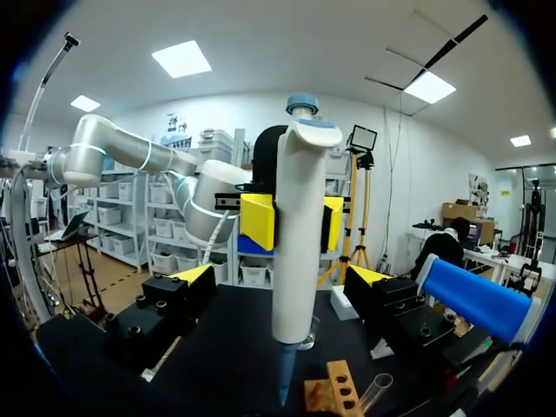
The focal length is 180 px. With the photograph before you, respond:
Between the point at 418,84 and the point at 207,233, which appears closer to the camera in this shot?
the point at 207,233

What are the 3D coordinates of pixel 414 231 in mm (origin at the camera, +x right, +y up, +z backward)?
(1716, -369, -1891)

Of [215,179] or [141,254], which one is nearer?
[215,179]

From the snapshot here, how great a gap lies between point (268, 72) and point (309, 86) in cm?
61.3

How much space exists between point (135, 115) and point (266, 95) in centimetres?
251.3

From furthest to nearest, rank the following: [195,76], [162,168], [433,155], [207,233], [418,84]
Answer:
[433,155] → [195,76] → [418,84] → [162,168] → [207,233]

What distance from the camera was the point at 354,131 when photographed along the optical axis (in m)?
1.491

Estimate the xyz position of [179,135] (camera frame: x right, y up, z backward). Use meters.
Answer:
(-1.522, 0.996, -2.294)

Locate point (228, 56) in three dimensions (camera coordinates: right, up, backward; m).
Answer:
(-0.587, 1.633, -1.490)

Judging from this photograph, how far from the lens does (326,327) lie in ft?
1.430

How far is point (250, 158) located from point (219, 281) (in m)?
1.513

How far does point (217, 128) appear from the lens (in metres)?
2.299

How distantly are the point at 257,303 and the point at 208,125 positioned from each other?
2.460 metres

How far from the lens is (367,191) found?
6.133ft

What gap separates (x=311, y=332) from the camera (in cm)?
33.8

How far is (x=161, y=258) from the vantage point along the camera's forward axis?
175.5cm

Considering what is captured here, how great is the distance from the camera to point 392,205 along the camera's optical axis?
2.328 metres

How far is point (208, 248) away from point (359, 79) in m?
2.450

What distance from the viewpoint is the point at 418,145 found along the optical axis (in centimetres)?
230.1

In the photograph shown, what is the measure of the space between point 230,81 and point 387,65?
1990 millimetres

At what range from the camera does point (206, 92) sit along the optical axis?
2.239 metres

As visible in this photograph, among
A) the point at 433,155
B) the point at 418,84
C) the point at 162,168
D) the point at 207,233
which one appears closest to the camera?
the point at 207,233

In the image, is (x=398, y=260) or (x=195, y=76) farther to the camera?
(x=398, y=260)
